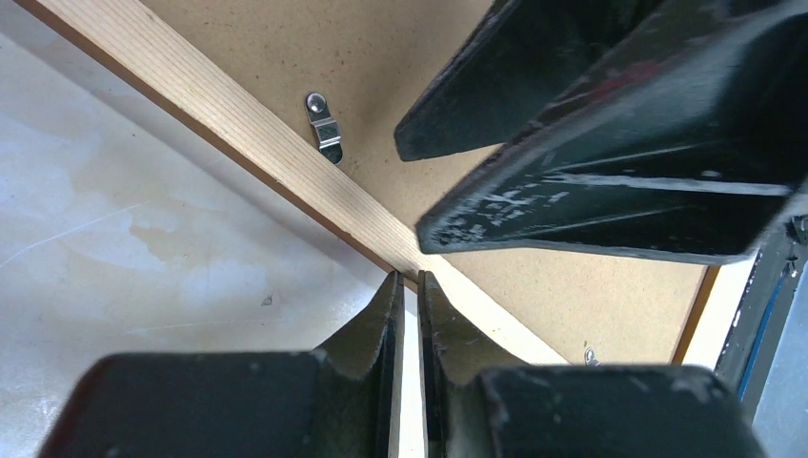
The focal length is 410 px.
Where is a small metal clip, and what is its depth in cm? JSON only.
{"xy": [327, 129], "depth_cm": 13.2}
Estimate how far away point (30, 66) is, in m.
0.102
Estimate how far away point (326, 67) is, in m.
0.131
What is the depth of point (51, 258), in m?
0.109
